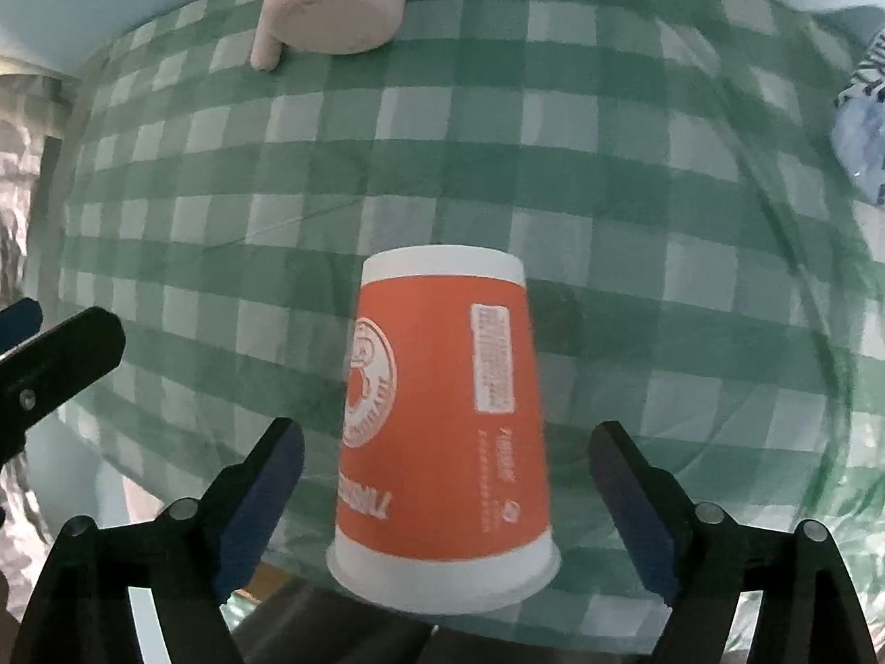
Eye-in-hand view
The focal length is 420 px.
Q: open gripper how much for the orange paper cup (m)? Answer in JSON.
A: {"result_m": 0.065}
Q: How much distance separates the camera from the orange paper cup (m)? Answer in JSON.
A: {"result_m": 0.115}
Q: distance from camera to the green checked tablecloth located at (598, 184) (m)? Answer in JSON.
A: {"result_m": 0.166}
